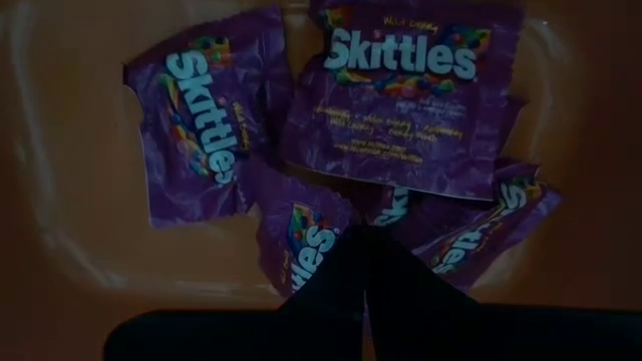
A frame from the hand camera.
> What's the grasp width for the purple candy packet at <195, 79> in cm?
6.2 centimeters.
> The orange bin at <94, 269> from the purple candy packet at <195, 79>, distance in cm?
11.9 centimeters.
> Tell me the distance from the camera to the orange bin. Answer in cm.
17.0 centimeters.
